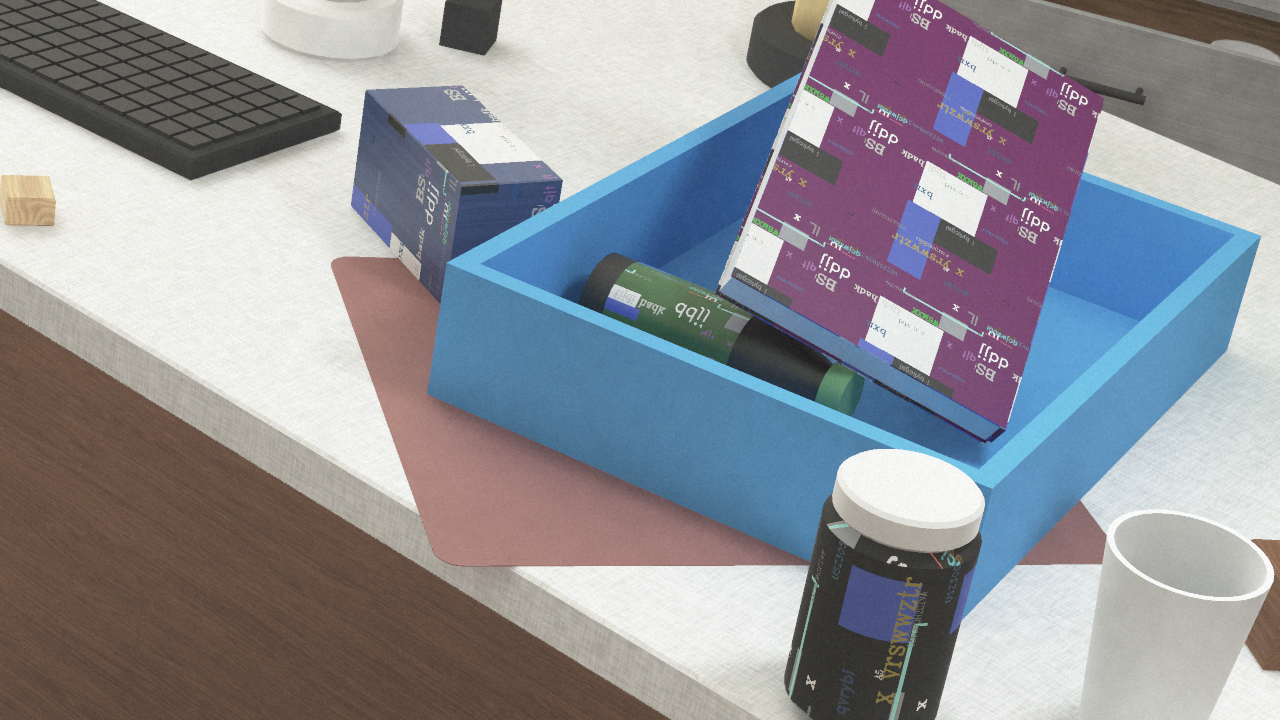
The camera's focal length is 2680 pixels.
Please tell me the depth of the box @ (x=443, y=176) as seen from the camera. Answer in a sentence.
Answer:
The camera is 1.44 m from the box @ (x=443, y=176).
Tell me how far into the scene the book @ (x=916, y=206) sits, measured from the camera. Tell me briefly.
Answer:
Estimated at 1.41 m.
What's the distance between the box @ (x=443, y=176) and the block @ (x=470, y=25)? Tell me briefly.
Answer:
About 0.37 m.
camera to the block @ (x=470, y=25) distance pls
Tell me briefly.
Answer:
Close to 1.79 m.
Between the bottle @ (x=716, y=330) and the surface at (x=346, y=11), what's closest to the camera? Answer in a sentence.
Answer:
It looks like the bottle @ (x=716, y=330) is nearer.
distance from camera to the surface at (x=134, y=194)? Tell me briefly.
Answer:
Somewhere near 1.52 m.
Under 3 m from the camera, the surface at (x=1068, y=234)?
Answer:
yep
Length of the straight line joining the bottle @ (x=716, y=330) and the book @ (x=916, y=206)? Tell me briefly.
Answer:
Straight line: 0.13 m.
